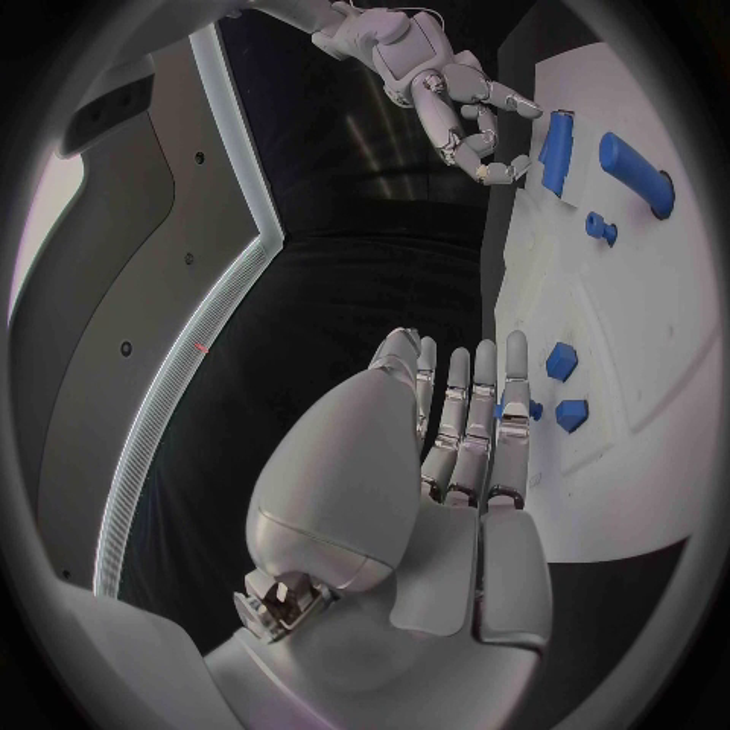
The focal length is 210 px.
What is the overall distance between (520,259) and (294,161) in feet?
5.010

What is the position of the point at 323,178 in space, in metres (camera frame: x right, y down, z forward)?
(-0.282, -0.994, 1.134)

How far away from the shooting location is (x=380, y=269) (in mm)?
1084

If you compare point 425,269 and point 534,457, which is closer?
point 534,457

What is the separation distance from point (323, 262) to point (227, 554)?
56.08 inches

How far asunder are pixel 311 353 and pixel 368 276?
45.9 cm

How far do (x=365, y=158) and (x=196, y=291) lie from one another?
4.166 feet

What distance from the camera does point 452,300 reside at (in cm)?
86.3

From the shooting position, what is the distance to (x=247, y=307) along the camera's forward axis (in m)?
1.367

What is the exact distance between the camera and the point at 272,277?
4.759ft

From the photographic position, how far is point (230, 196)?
1099 mm

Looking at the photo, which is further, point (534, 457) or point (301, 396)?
point (301, 396)

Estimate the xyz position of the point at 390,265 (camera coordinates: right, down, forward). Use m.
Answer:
(0.130, -0.449, 1.080)

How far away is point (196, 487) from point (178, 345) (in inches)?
29.53

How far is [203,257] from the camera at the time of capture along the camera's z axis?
1074 mm

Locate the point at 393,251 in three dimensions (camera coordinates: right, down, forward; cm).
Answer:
(15.6, -54.0, 113.0)

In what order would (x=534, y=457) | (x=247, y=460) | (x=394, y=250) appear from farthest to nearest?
(x=394, y=250) → (x=247, y=460) → (x=534, y=457)

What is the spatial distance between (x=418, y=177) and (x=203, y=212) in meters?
1.335

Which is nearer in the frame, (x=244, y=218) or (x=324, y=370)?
(x=324, y=370)

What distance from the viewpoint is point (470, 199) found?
826 millimetres

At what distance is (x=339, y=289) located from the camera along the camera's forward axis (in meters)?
1.114

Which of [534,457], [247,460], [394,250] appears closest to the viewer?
[534,457]

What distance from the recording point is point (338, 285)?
3.736 feet
